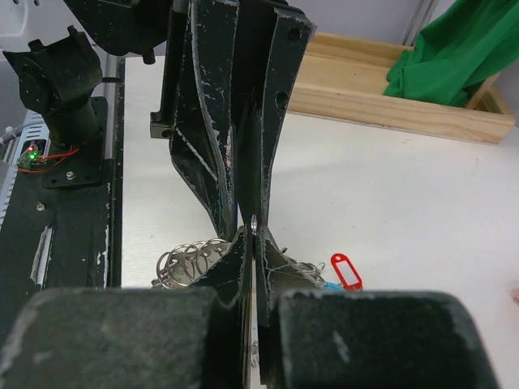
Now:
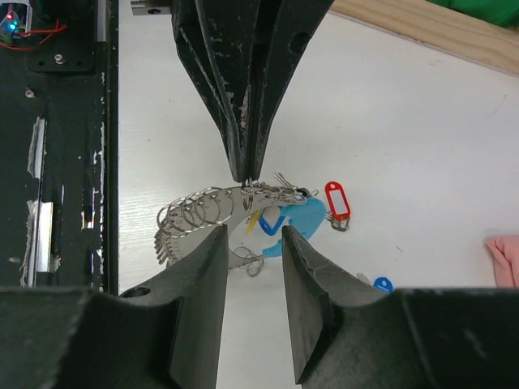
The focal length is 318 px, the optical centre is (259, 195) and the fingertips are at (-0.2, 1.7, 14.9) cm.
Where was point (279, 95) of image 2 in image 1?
[274, 142]
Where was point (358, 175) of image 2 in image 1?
[360, 244]
